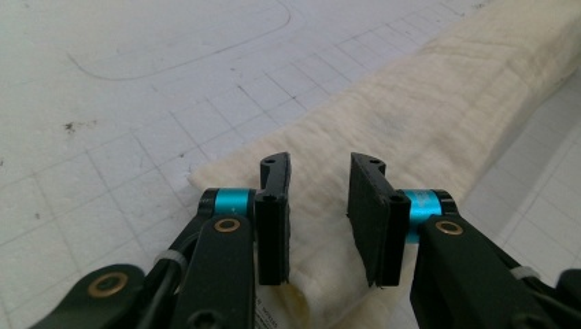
Euclidean distance the cloth near (382, 129) to point (93, 89) - 5.8 inches
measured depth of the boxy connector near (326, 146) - not visible
